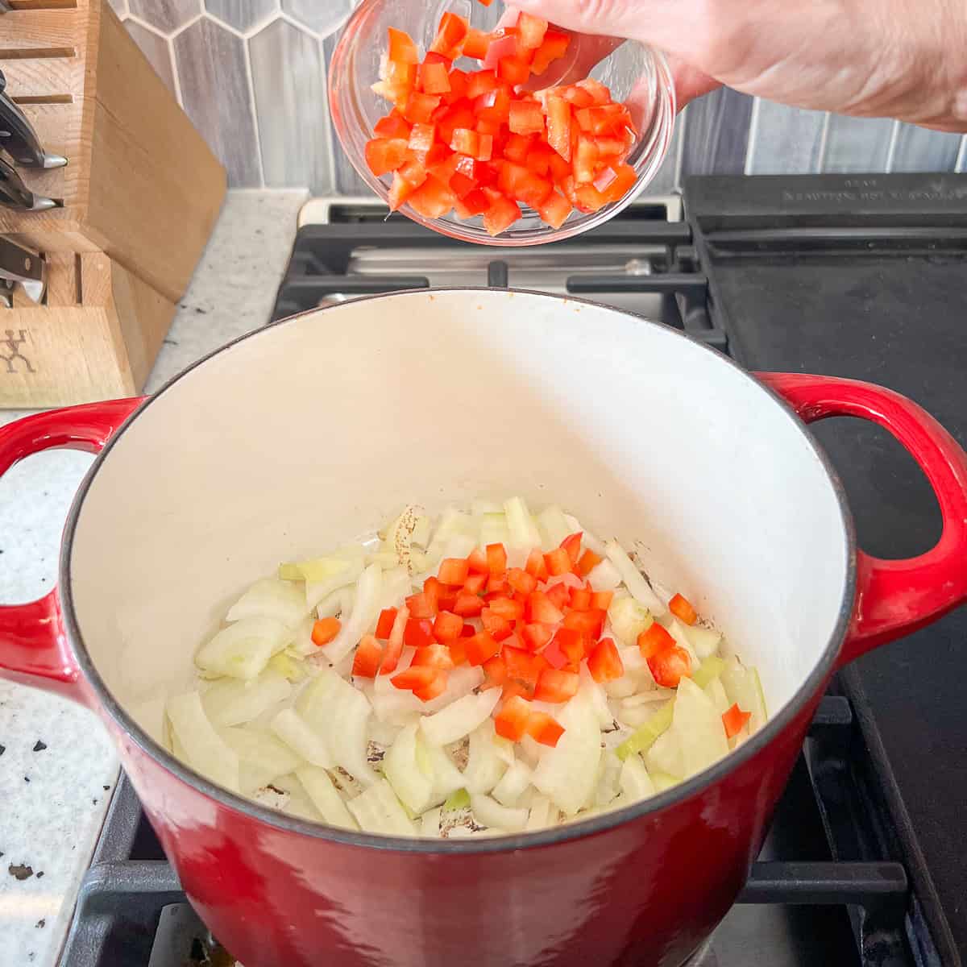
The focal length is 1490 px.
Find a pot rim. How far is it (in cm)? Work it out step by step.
Position in the image: (441, 843)
Opposite edges: (76, 646), (841, 640)
Apparent size = √((841 − 76)² + (646 − 640)²) = 765 px
Physical size ≈ 20.8 cm
Distance from the camera = focal length × physical size / apparent size = 1490 × 20.8 / 765 = 40.5 cm
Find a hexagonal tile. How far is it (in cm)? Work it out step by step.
Position in the image: (291, 107)
Opposite edges: (277, 20), (300, 184)
Apparent size = √((300 − 277)² + (184 − 20)²) = 166 px
Physical size ≈ 9.1 cm
Distance from the camera = focal length × physical size / apparent size = 1490 × 9.1 / 166 = 81.7 cm
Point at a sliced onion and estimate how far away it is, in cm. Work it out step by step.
Position in the image: (358, 614)
Opposite edges: (334, 663), (380, 569)
Apparent size = √((380 − 334)² + (663 − 569)²) = 105 px
Physical size ≈ 4.2 cm
Distance from the camera = focal length × physical size / apparent size = 1490 × 4.2 / 105 = 59.6 cm
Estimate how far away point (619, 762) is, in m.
0.538
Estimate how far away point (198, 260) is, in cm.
78.7
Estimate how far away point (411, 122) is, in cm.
59.6
